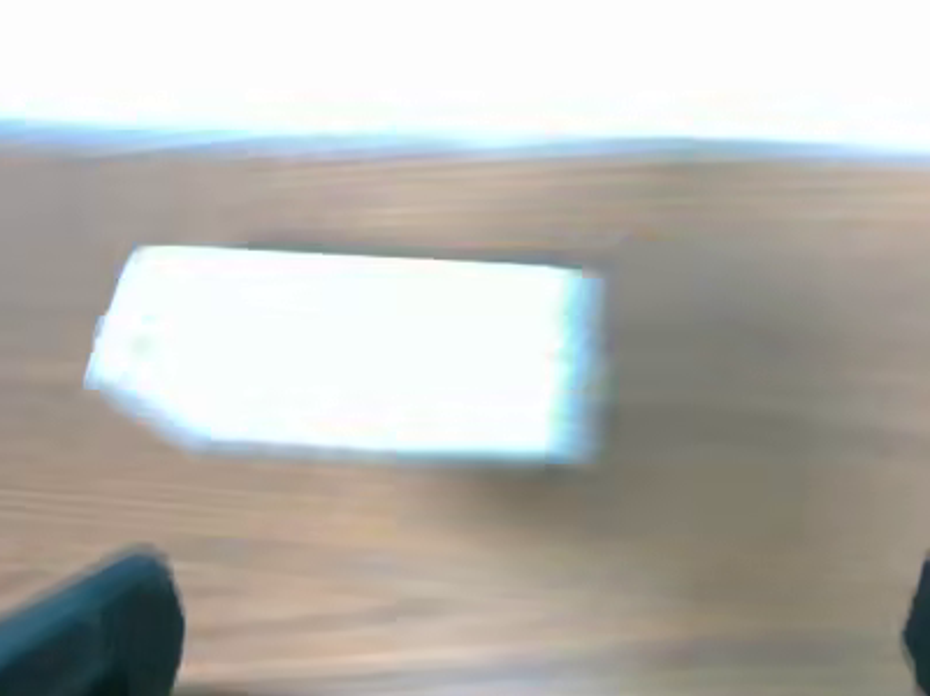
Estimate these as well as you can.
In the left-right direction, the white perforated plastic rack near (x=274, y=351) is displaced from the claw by 112 millimetres left.
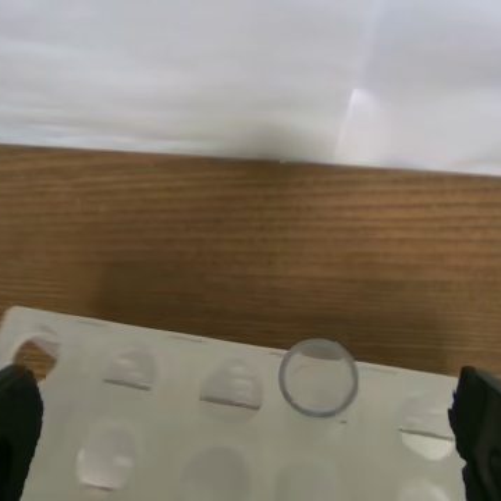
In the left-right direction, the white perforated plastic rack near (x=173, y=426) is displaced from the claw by 23 millimetres left.
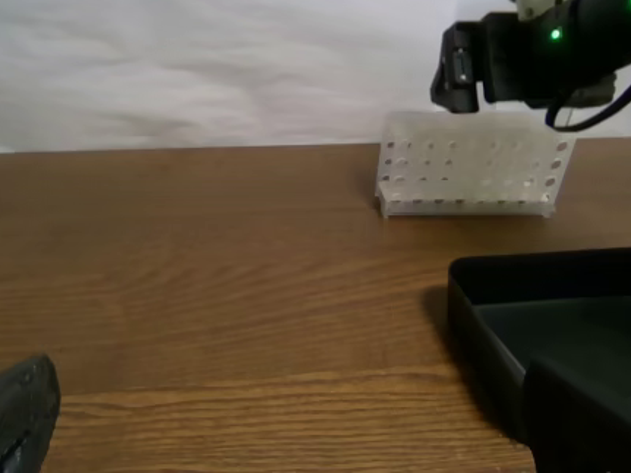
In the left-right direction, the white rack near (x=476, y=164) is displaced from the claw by 176 millimetres right.
